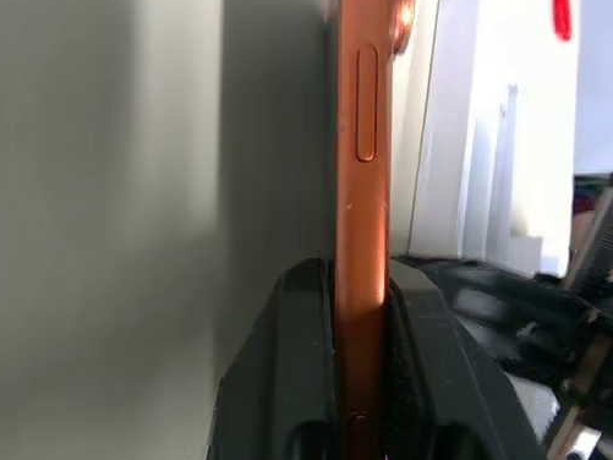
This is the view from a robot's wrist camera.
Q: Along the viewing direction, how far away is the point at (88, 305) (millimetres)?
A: 82 mm.
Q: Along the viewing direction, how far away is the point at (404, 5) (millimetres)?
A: 86 mm.
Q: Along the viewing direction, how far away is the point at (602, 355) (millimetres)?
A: 156 mm.
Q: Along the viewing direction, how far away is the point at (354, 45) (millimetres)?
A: 76 mm.
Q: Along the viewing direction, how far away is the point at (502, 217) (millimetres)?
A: 273 mm.
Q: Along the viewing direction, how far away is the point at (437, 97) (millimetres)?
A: 212 mm.
